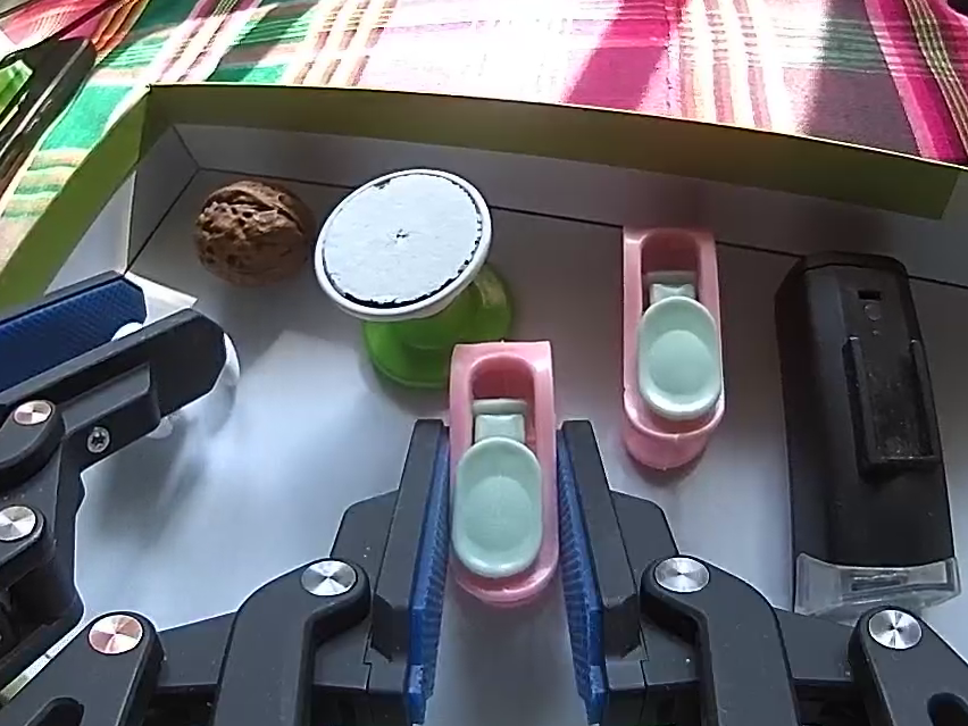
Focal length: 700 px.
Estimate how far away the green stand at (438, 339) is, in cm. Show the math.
Actual span: about 3.2 cm
Edge pixels: (376, 369), (512, 305)
Apparent span = sqrt((512 - 376)^2 + (369 - 305)^2) = 150 px
Depth = focal length * actual span / apparent span = 700 * 3.2 / 150 = 14.9 cm
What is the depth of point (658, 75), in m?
0.193
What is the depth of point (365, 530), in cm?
9.0
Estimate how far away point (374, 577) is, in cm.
8.0
